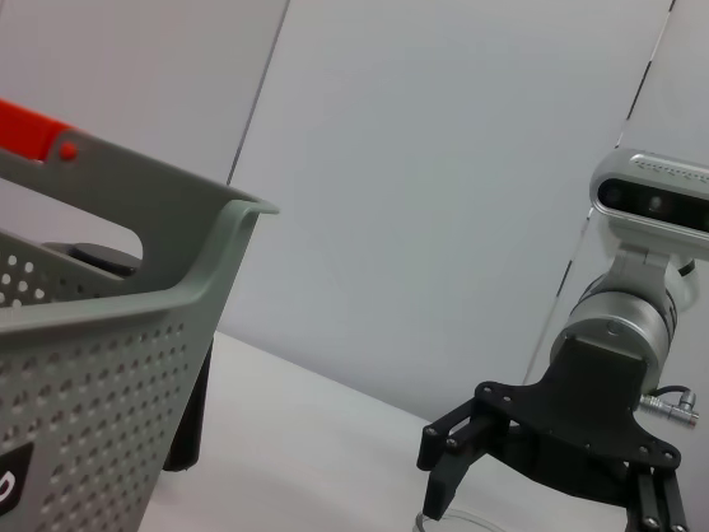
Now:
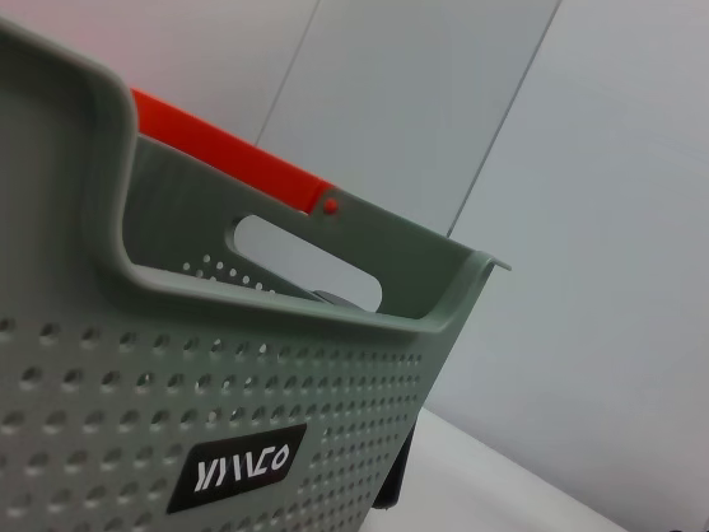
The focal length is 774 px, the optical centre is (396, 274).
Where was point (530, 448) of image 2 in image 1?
[344, 362]
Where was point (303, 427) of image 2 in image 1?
[28, 446]
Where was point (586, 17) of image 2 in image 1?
out of view
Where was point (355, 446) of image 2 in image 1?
[113, 440]
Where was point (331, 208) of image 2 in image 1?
[69, 153]
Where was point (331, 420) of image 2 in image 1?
[69, 426]
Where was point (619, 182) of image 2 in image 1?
[404, 85]
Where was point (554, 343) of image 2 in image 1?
[357, 255]
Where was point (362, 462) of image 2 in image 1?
[127, 452]
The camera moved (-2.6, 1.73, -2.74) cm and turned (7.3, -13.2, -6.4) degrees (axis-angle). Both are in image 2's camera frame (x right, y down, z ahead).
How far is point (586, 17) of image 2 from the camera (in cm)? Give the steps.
Same point in image 1: out of view, so can't triangulate
Depth ≈ 87.9 cm
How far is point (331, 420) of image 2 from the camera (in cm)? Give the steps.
Same point in image 1: (69, 426)
Lens distortion: small
Without the rotation = (69, 426) rotated by (-7.3, 13.2, 6.4) degrees = (238, 491)
Disparity in x = 238 - 331 = -93 px
Pixels from centre = 238 - 396 = -158 px
Depth = (focal length * move right - pixels from centre * move ahead) / disparity = (774 * (-2.6) - (-158) * (-2.74)) / (-93) = (-2012.4 - 432.92) / (-93) = -2445.32 / (-93) = 26.3 cm
